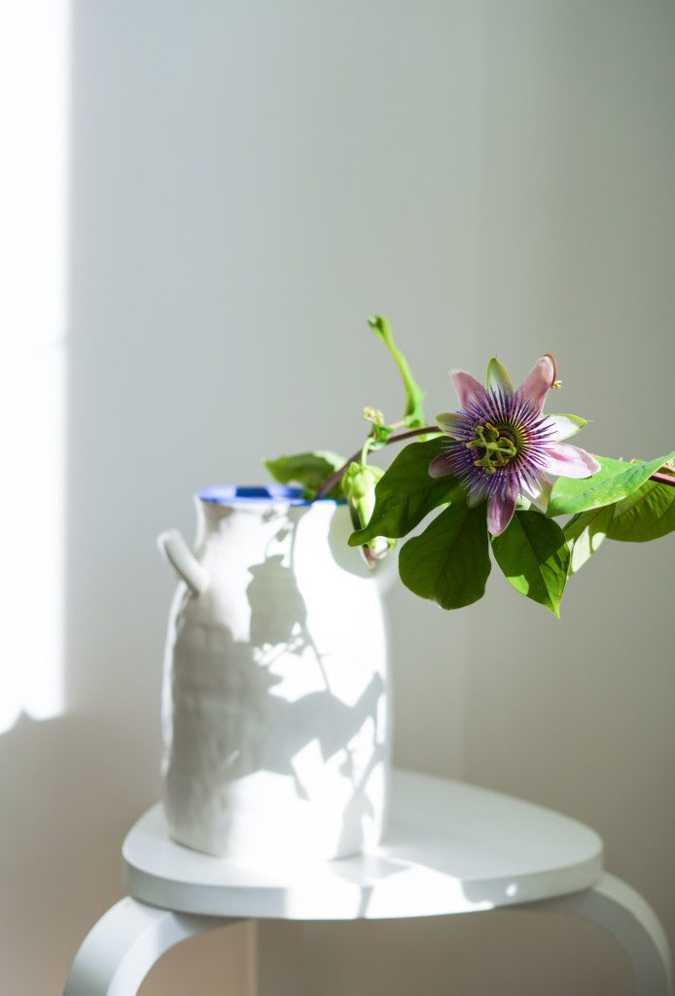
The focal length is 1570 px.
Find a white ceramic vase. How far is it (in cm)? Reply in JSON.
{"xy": [272, 681], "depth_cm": 107.1}
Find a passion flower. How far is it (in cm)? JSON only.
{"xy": [509, 441], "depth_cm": 91.1}
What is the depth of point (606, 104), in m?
1.304
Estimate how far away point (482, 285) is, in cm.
140.7
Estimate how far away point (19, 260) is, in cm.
124.5
